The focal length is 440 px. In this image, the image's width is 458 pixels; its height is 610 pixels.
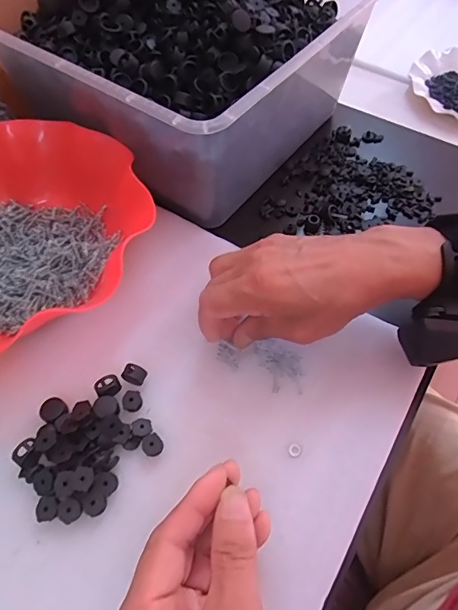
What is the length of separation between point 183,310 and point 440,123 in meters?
0.545

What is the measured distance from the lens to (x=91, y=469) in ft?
0.958

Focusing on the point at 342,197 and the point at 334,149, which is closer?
the point at 342,197

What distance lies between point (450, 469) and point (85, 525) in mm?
325

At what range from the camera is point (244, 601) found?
20.5cm

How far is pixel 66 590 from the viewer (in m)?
0.287

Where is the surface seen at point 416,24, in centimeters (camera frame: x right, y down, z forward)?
(42.5, -63.7, 93.3)

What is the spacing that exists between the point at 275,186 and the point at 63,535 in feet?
1.134

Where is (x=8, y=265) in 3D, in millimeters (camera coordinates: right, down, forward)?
(-182, -34, 372)

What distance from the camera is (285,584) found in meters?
0.270

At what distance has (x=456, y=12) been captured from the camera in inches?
35.40

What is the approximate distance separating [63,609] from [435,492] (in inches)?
12.55

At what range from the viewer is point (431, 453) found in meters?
0.432

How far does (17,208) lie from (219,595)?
14.03 inches

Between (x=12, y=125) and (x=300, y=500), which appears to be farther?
(x=12, y=125)

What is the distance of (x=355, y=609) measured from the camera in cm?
47.7

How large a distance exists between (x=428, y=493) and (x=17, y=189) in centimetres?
48.0

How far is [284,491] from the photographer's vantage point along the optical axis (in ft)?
0.985

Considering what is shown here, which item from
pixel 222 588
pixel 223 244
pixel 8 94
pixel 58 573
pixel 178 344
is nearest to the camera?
pixel 222 588

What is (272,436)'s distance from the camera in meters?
0.319

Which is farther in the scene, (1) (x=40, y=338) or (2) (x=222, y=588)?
(1) (x=40, y=338)

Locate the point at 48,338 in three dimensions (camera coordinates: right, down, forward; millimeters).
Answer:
(-142, 26, 361)

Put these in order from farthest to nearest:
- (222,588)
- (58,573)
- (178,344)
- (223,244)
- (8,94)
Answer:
(8,94)
(223,244)
(178,344)
(58,573)
(222,588)
